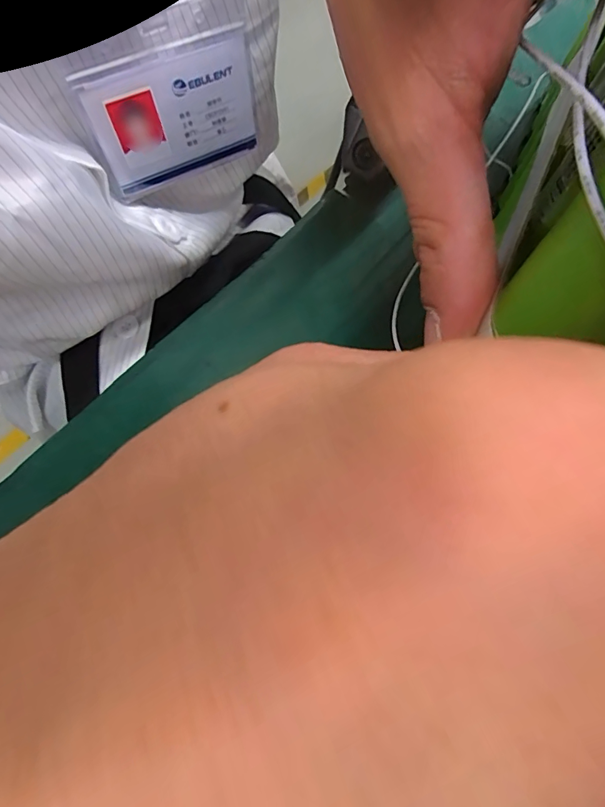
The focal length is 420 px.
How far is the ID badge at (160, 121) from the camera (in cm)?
24.1
